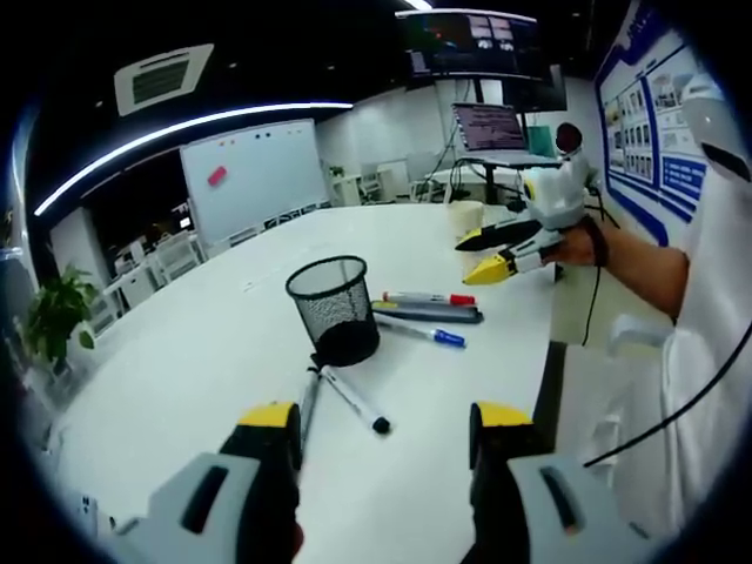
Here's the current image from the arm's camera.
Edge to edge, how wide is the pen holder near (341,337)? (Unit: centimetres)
7.0 cm
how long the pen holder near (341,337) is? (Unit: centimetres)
12.6 cm
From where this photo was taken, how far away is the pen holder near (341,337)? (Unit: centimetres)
24.6 cm
